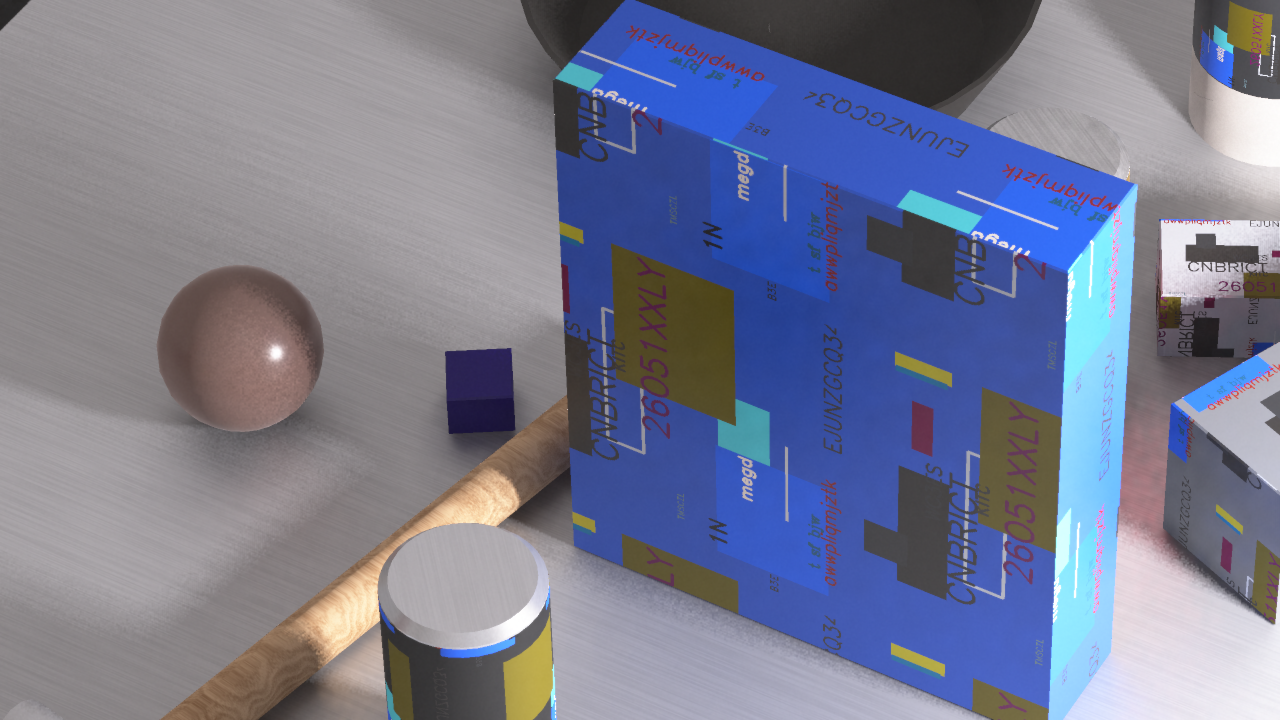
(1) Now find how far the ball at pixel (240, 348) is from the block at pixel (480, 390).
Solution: Somewhere around 0.3 feet.
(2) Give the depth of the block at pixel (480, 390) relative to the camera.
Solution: That's 7.4 feet.
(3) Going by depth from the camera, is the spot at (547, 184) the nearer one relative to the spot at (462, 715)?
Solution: No.
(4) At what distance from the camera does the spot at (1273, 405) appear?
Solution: 7.1 feet from the camera.
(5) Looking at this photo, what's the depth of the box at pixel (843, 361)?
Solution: I'd estimate 6.8 feet.
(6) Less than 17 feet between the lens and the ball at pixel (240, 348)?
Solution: Yes.
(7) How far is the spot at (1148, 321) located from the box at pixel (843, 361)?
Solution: Around 1.0 feet.
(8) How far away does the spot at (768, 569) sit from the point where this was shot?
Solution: Its depth is about 7.1 feet.
